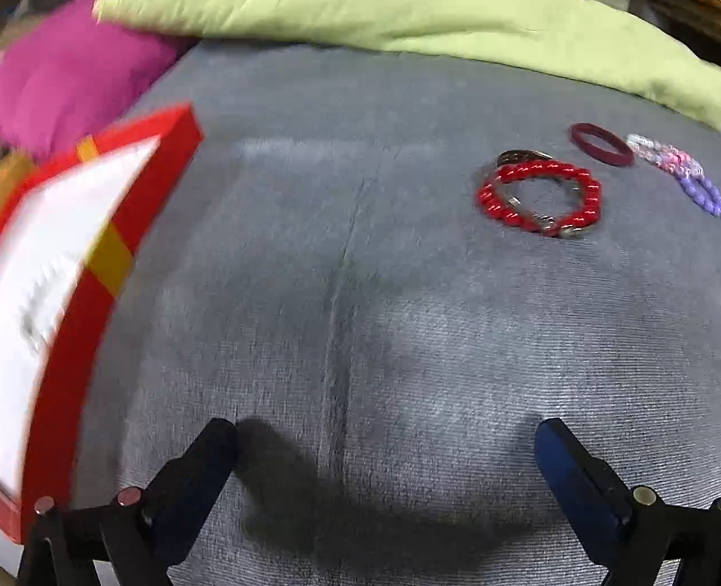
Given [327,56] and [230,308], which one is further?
[327,56]

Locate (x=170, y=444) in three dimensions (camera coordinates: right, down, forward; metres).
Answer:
(-0.072, 0.054, 0.107)

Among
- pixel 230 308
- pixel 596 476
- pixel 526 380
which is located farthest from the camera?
pixel 230 308

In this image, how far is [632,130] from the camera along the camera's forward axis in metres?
0.222

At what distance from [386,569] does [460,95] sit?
11.85 inches

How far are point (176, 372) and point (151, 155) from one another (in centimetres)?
12.7

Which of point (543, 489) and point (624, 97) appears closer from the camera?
point (543, 489)

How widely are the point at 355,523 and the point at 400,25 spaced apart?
41.5 cm

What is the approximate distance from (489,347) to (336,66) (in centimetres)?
31.0

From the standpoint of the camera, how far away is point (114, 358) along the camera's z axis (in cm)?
12.9

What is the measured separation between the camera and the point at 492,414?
10.6 centimetres

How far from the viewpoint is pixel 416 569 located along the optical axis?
8.1 cm

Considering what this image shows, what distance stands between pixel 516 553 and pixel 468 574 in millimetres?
17

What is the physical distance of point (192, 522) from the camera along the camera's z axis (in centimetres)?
6.6

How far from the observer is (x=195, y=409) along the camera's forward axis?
4.51 inches

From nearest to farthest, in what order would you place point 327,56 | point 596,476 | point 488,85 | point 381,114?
point 596,476, point 381,114, point 488,85, point 327,56

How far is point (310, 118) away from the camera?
0.229 m

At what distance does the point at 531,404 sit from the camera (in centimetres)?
10.6

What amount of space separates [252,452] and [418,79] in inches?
11.89

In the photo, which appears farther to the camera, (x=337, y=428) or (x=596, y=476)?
(x=337, y=428)

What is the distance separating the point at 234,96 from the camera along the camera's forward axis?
0.901 feet

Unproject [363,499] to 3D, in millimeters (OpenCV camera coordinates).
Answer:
(0, 64, 95)

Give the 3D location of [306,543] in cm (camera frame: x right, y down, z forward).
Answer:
(-1.9, 7.7, 8.8)
